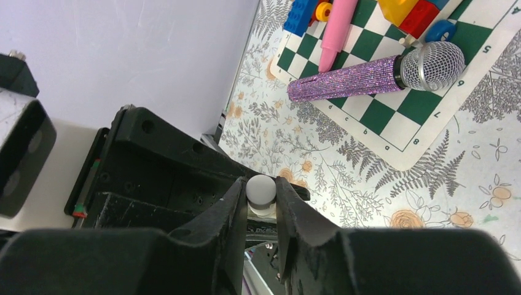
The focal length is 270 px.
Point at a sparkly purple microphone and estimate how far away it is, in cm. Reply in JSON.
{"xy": [427, 69], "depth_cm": 26.2}
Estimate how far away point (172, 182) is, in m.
0.171
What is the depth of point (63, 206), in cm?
12.7
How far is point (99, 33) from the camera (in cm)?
52.5
